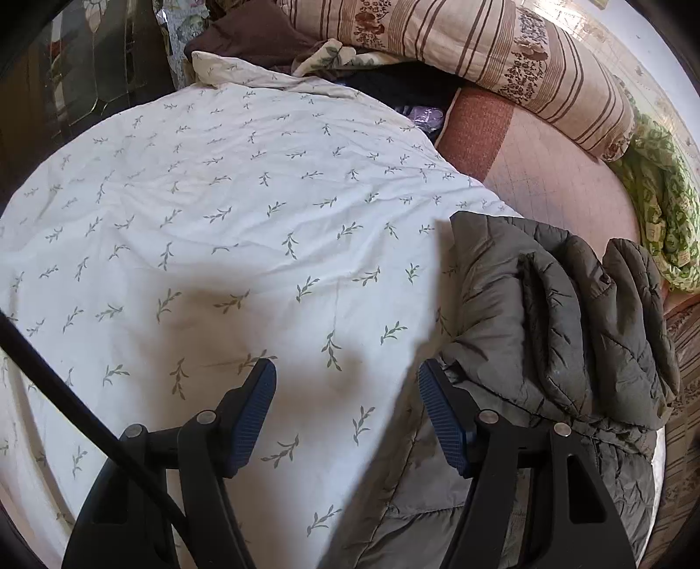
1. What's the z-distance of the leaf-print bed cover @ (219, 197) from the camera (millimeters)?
232 millimeters
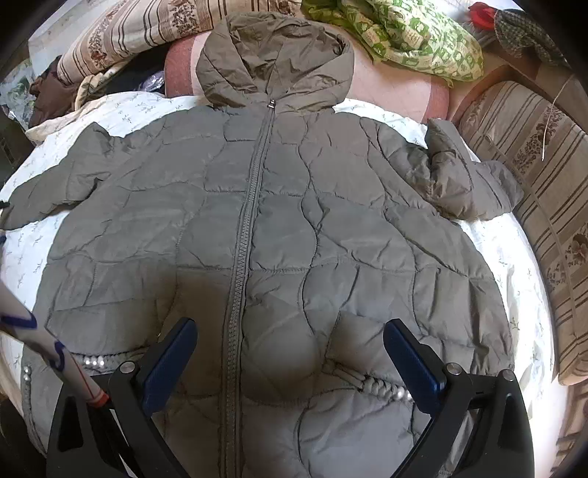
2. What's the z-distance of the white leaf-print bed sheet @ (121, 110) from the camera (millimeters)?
357 millimeters
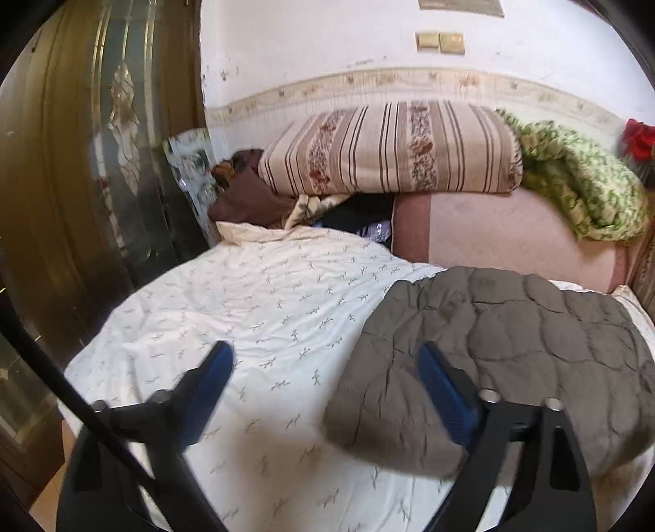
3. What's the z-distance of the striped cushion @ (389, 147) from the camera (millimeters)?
566 millimeters
